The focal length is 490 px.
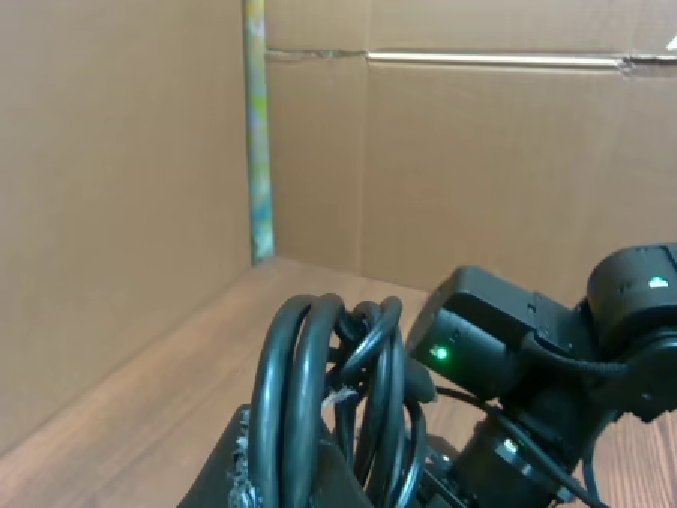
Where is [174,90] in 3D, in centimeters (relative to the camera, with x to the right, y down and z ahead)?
(-26.4, -26.2, 76.4)

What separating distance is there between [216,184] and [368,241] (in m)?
0.327

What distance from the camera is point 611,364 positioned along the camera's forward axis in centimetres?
26.7

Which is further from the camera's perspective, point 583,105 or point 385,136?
point 385,136

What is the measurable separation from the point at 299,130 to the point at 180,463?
2.133 feet

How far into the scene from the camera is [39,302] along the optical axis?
61.2 centimetres

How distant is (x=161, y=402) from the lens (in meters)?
0.697

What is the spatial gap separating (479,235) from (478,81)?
0.868ft

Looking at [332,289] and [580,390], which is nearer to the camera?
[580,390]

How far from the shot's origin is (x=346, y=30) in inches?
33.85

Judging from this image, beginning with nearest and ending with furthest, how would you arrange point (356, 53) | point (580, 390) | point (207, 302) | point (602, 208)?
1. point (580, 390)
2. point (602, 208)
3. point (356, 53)
4. point (207, 302)

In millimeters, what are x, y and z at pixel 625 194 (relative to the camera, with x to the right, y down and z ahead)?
(435, -90, 790)

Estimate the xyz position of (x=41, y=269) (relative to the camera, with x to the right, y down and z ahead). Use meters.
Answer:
(-0.392, 0.021, 0.605)

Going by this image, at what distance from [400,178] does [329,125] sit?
17.0cm

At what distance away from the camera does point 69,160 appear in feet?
2.009

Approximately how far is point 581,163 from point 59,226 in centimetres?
77.6

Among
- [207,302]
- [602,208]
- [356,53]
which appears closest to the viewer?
[602,208]

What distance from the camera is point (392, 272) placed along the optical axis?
1023mm

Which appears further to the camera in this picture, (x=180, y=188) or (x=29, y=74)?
(x=180, y=188)

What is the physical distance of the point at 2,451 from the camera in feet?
1.958

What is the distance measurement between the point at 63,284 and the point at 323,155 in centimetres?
54.2

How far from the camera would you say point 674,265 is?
0.283 m

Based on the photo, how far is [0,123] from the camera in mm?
523
